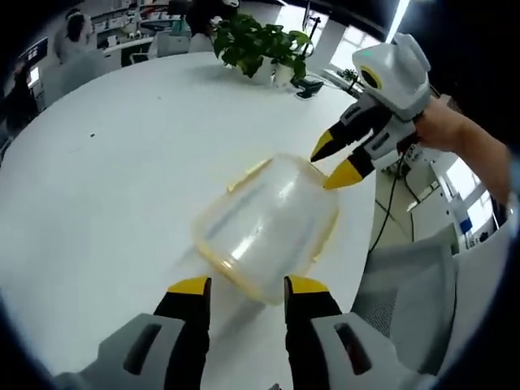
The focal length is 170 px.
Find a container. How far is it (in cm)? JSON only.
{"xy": [262, 233], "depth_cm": 23.3}
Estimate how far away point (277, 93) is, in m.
0.554
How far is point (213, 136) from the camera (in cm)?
31.6
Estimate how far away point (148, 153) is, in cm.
25.1
